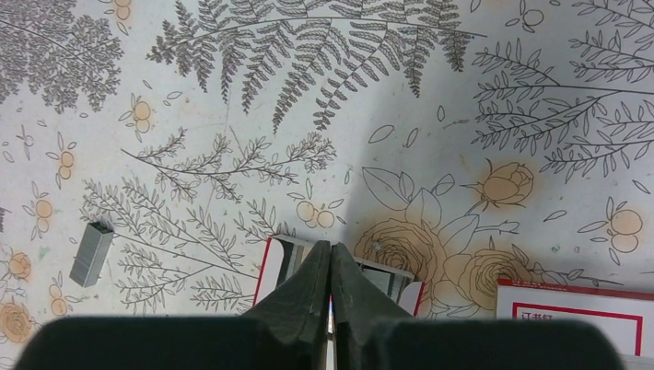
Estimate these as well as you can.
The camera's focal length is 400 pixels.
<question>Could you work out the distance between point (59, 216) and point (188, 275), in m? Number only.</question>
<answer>0.094</answer>
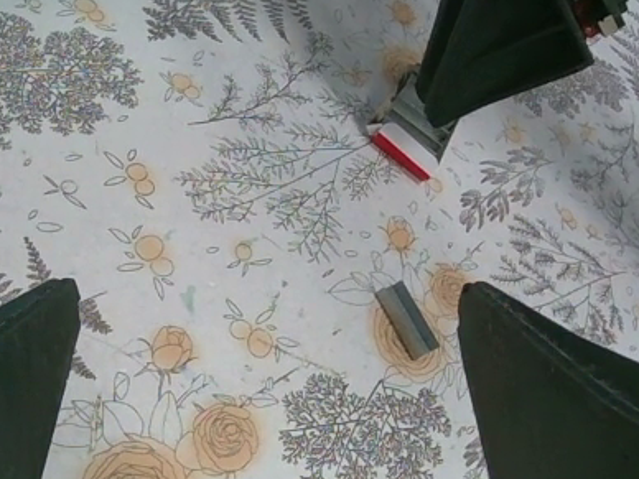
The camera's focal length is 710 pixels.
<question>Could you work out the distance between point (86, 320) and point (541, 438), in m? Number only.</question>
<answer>0.199</answer>
